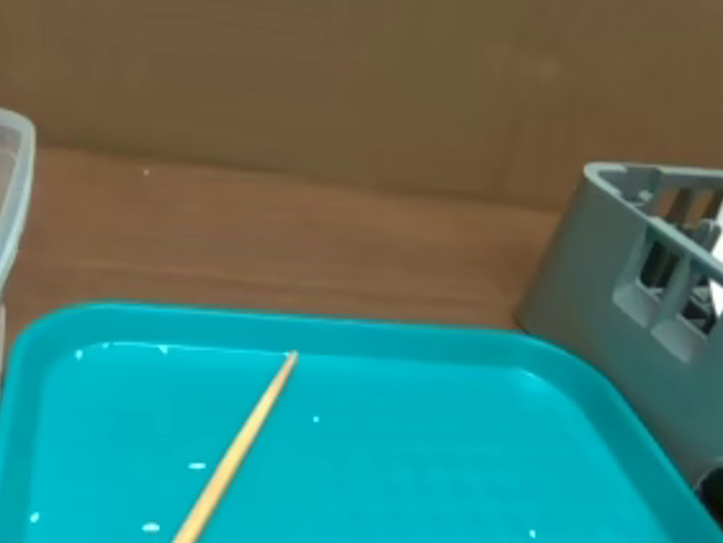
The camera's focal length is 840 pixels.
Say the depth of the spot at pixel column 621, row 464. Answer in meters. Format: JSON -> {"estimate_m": 0.412}
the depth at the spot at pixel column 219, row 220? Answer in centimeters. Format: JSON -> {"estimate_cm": 54.0}
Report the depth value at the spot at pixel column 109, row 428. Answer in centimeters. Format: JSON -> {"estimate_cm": 34.4}
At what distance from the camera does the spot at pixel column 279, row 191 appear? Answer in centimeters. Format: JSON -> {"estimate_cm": 59.9}
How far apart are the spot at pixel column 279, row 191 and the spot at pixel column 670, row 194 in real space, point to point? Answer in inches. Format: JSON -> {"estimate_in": 10.2}
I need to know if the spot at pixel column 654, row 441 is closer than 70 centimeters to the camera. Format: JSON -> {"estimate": true}
